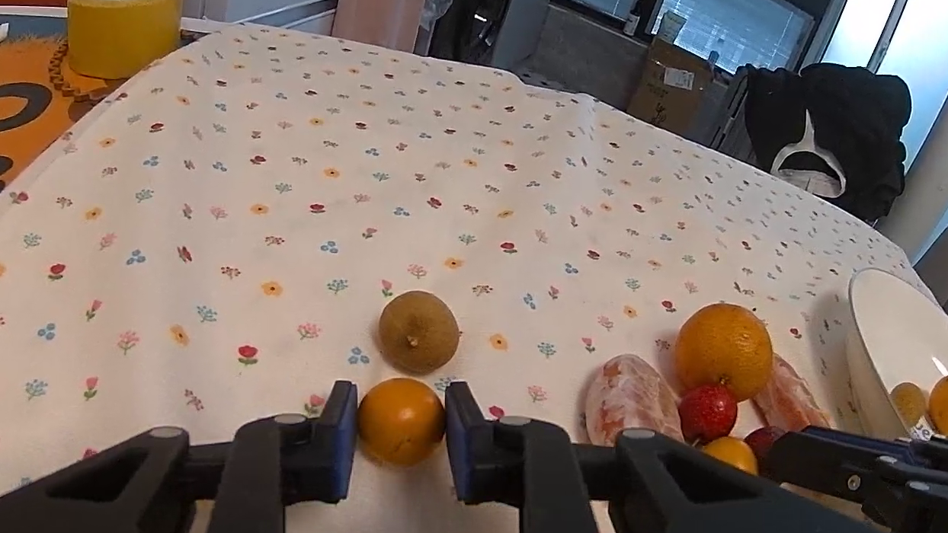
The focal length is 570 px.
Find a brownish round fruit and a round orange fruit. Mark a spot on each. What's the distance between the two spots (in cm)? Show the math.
Brownish round fruit: pixel (416, 331), depth: about 18.3 cm
Round orange fruit: pixel (721, 342), depth: about 19.5 cm
Gap in the image plane: about 12.0 cm
Depth gap = 19.5 - 18.3 = 1.2 cm
Straight-line distance = sqrt(gap in the image plane^2 + depth gap^2) = sqrt(12.0^2 + 1.2^2) = 12.1 cm
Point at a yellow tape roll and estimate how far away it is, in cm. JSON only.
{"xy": [124, 22], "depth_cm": 29.6}
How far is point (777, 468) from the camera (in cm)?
15.6
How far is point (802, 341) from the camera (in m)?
0.26
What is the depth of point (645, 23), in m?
2.37
